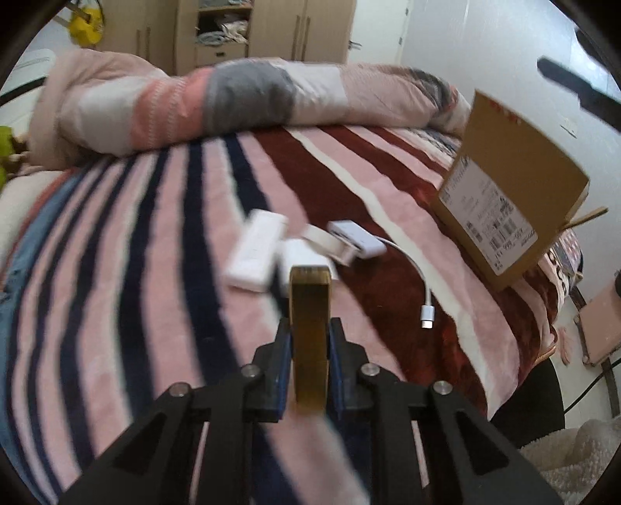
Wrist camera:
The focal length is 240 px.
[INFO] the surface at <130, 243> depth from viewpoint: 20.6 centimetres
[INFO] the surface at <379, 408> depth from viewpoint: 6.2 centimetres
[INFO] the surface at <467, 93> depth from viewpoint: 147.4 centimetres
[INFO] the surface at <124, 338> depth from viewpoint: 13.9 centimetres
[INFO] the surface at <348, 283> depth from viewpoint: 20.5 centimetres
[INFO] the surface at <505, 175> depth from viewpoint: 17.0 centimetres
